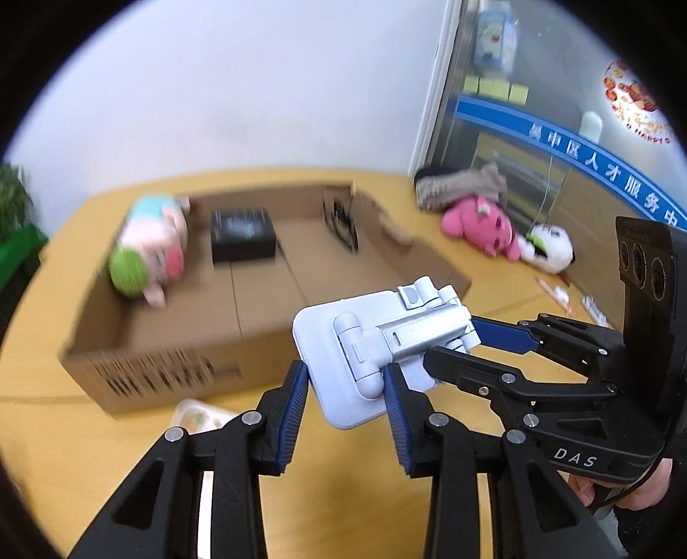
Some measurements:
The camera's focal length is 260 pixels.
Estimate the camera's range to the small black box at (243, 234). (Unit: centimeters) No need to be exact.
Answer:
Depth: 36 centimeters.
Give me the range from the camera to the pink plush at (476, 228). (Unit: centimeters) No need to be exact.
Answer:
Maybe 56 centimeters.
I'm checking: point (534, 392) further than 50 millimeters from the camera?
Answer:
Yes
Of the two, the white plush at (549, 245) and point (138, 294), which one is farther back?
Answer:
The white plush at (549, 245) is farther.
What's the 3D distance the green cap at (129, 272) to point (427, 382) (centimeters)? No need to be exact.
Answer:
Around 32 centimeters, point to point.
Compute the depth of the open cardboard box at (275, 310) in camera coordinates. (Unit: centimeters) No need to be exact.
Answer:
Estimated at 32 centimeters.
